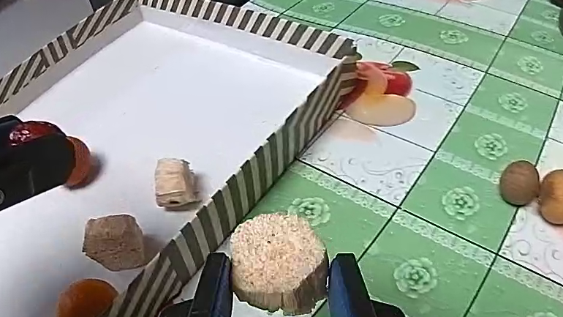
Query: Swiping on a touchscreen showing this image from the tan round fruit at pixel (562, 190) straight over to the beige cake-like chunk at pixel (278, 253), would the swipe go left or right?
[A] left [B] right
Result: [A] left
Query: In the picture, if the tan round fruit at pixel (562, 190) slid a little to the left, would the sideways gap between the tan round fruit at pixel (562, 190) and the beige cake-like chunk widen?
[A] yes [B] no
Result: [B] no
